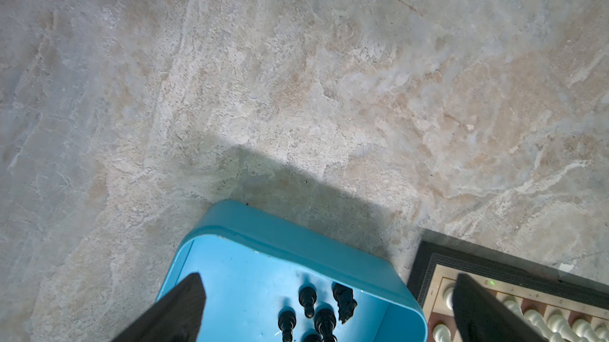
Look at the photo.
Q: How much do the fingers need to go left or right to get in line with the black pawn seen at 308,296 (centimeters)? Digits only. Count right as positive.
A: -1.5
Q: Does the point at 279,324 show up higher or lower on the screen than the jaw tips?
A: lower
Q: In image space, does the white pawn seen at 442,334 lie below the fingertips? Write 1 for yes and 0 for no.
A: 1
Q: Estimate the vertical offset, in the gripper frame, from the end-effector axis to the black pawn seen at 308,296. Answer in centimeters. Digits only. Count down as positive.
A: 12.9
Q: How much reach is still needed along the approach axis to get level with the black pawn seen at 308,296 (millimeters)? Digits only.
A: 83
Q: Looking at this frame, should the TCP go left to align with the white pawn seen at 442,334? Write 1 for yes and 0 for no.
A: 0
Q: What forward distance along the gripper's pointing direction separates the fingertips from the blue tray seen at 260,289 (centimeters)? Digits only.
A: 8.5
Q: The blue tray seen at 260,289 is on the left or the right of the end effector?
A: left
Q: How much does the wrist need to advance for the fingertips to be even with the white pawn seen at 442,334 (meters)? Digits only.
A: 0.072
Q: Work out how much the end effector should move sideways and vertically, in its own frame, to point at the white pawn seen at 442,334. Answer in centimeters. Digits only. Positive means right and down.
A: [10.4, 16.5]
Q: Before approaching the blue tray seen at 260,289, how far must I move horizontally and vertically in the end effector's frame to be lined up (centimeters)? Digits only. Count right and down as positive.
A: [-5.7, 12.3]
